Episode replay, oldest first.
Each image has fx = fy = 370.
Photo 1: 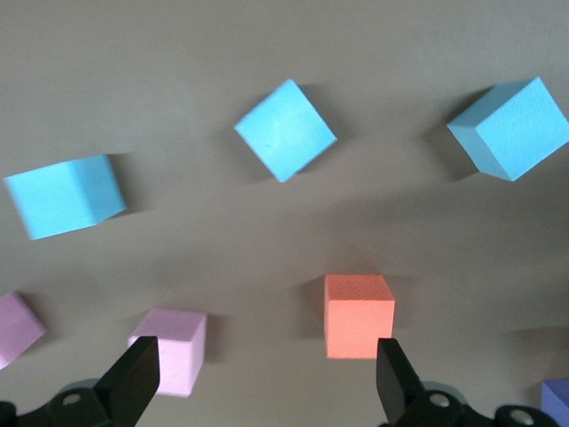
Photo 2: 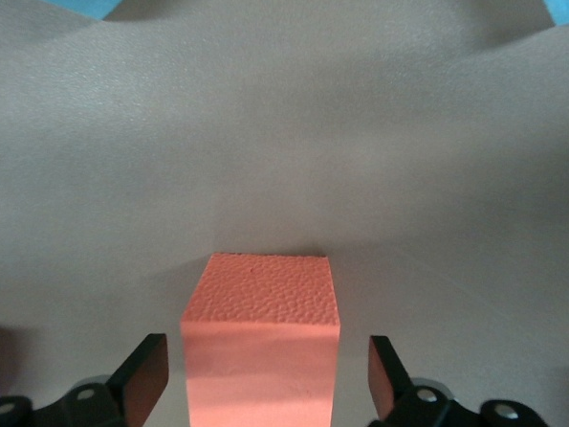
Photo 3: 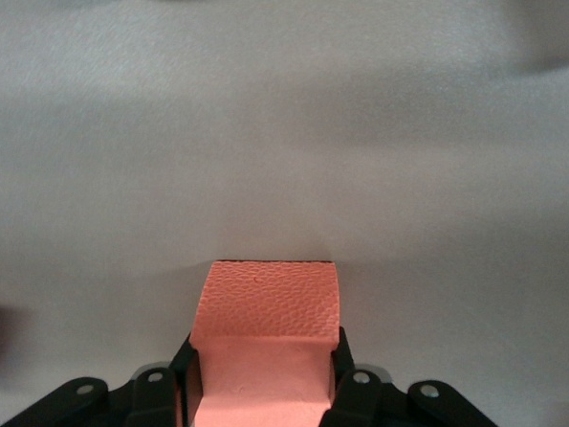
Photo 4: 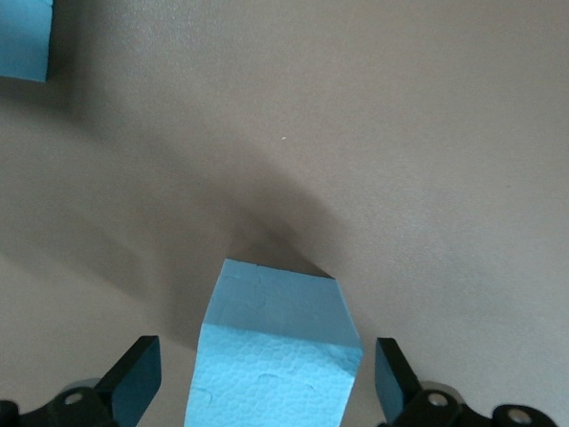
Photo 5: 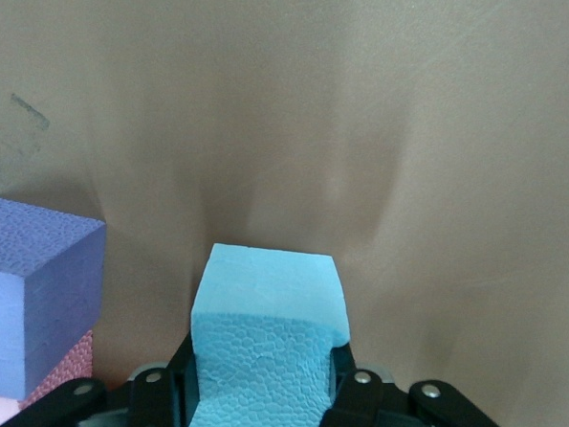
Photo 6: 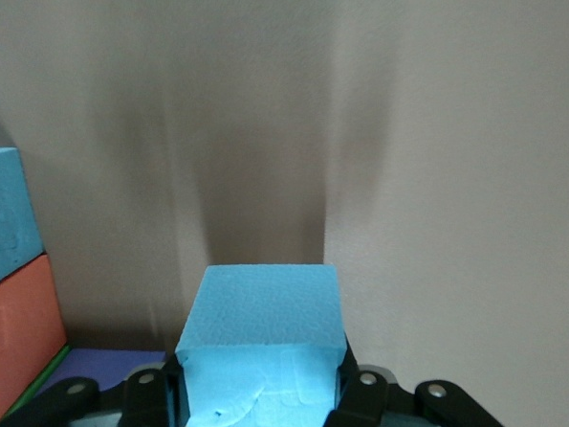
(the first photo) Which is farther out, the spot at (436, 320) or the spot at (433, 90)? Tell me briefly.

The spot at (436, 320) sits farther back.

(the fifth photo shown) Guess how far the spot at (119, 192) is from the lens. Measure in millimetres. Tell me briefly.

It's about 184 mm away.

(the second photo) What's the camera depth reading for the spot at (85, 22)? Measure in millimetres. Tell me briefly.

About 159 mm.

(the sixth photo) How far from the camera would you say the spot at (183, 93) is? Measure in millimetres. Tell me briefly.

About 178 mm from the camera.

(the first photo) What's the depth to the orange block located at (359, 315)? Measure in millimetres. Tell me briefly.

340 mm.

